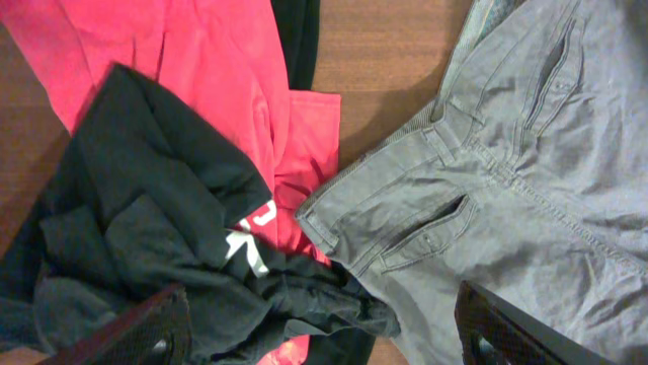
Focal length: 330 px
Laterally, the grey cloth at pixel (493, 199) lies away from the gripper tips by 0.188 m right.
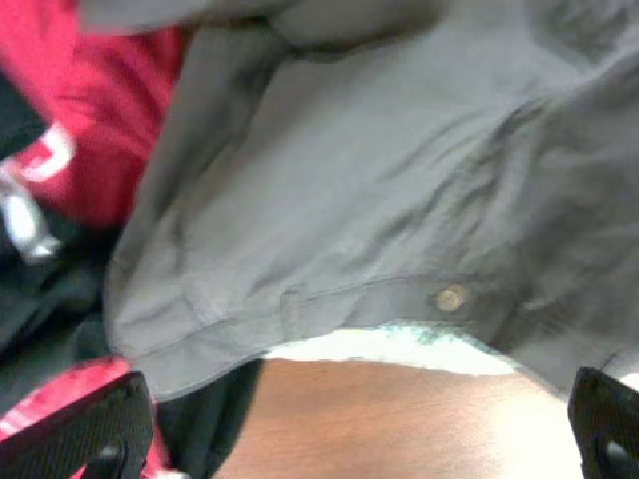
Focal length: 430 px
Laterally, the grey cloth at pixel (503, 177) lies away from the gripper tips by 0.103 m right.
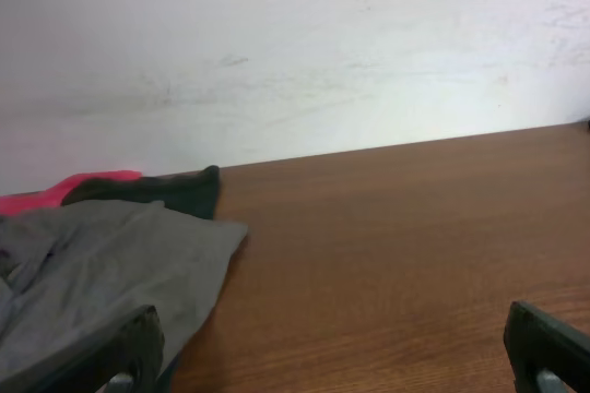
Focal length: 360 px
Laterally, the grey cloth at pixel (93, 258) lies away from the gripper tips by 0.231 m left.
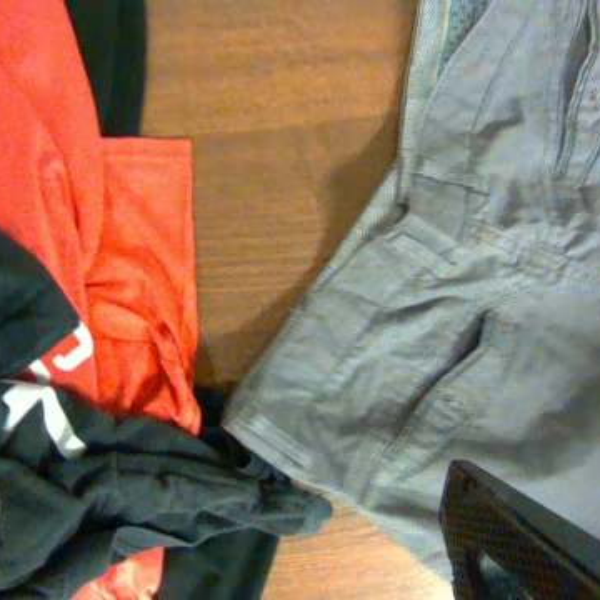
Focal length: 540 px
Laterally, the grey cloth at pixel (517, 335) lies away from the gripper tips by 0.194 m right.
